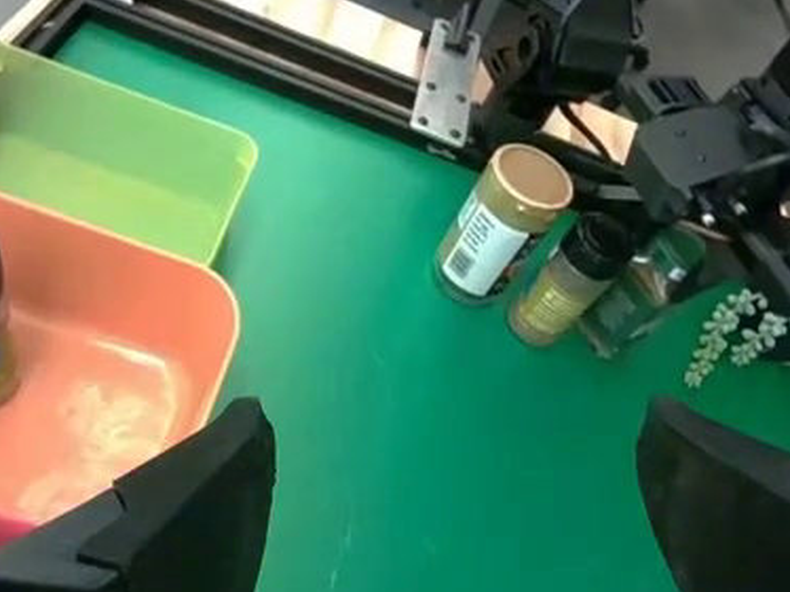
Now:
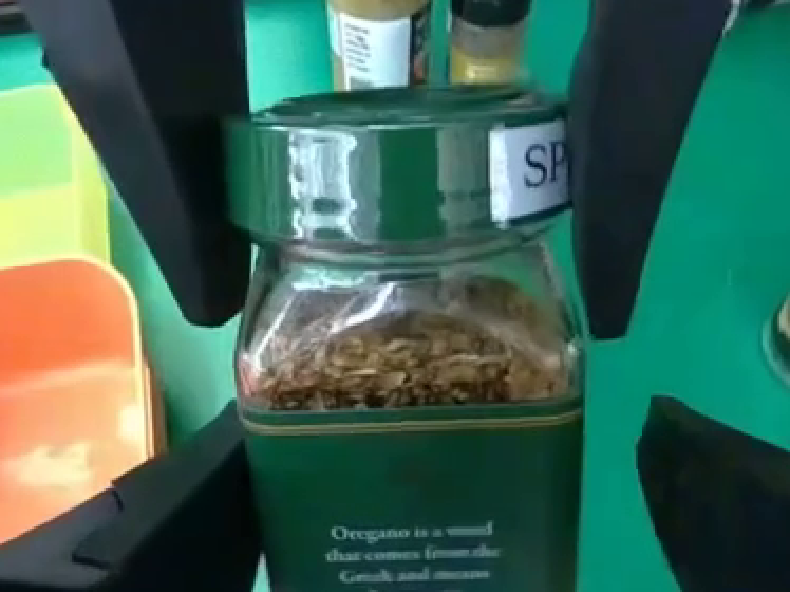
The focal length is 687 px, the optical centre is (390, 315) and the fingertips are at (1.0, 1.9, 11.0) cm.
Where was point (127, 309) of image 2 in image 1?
[230, 334]
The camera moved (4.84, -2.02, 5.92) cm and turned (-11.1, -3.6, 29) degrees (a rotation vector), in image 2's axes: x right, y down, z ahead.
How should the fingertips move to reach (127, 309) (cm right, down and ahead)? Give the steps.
Same point in image 1: (230, 334)
Lens distortion: small
Without the rotation = (230, 334) rotated by (11.1, 3.6, -29) degrees = (269, 271)
Disparity in x = 269 - 127 = 142 px
Pixels from centre = 269 - 390 = -121 px
Depth = (focal length * move right - pixels from centre * move ahead) / disparity = (687 * 4.84 - (-121) * 5.92) / 142 = (3325.08 - (-716.32)) / 142 = 4041.4 / 142 = 28.5 cm
Right of the camera = (x - centre x) * depth / focal length = (127 - 390) * 28.5 / 687 = -10.9 cm
Down from the camera = (y - centre y) * depth / focal length = (309 - 315) * 28.5 / 687 = -0.2 cm
Offset = (right, down, depth) - fingertips = (-10.9, -0.2, 28.5) - (1.0, 1.9, 11.0) = (-11.9, -2.1, 17.5) cm
Between the fingers? no
